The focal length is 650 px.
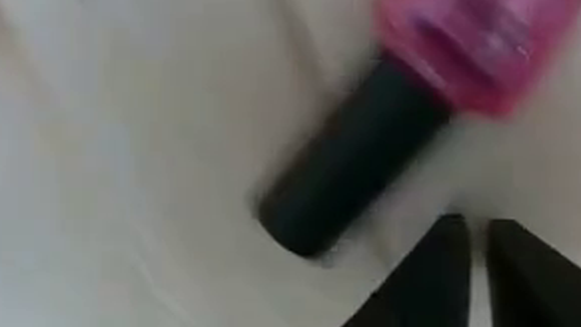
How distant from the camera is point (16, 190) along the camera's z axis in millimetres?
113

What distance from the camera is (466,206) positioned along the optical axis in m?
0.100

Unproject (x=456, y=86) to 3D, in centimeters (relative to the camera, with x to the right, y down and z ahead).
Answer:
(2.3, -1.1, 8.7)

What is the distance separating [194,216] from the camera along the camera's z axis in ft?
0.358

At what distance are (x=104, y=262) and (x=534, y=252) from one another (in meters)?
0.069

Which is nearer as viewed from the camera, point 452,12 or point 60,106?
point 452,12

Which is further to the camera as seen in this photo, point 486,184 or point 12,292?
point 12,292

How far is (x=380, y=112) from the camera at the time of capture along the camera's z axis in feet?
0.304

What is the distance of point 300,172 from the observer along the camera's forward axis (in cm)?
10.0

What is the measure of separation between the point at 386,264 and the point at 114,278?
0.147ft

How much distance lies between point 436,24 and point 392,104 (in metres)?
0.013

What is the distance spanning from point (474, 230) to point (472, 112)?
0.070ft

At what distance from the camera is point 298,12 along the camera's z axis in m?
0.096

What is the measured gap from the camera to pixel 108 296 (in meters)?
0.116

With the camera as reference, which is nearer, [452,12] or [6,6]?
[452,12]

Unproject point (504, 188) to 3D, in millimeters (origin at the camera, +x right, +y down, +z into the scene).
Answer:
(34, 4, 98)

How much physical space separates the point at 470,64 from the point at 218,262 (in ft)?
0.173

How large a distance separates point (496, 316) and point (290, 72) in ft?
0.156

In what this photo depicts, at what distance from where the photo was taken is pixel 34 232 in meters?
0.115

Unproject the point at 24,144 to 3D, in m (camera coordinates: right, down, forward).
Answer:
(-0.040, -0.003, 0.110)

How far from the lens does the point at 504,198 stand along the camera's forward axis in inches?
3.89
